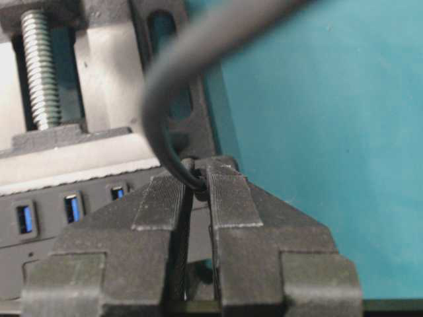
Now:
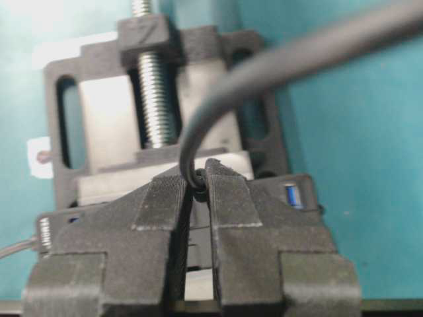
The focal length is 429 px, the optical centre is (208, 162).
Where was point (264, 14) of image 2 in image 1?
out of view
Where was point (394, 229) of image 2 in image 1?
[342, 219]
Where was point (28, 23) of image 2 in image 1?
out of view
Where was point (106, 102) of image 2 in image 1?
out of view
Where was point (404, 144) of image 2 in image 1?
[351, 120]
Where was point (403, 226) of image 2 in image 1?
[352, 215]
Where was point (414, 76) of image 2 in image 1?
[361, 41]
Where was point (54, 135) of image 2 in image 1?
out of view
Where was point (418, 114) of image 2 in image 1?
[366, 85]
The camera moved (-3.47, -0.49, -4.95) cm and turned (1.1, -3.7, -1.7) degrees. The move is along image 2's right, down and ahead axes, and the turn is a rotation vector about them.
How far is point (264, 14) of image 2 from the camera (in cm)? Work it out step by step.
Match in image 1: out of view, so can't triangulate
Depth ≈ 32.9 cm
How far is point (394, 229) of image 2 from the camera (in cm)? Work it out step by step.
Match in image 1: (342, 219)
Lens distortion: small
Without the rotation = (342, 219) rotated by (-1.1, 3.7, 1.7) degrees = (372, 233)
Disparity in x = 372 − 394 = -22 px
Pixels from centre = 372 − 208 = 164 px
Depth = (focal length × move right − pixels from centre × move ahead) / disparity = (429 × (-3.47) − 164 × (-4.95)) / (-22) = (-1488.63 − (-811.8)) / (-22) = -676.83 / (-22) = 30.8 cm
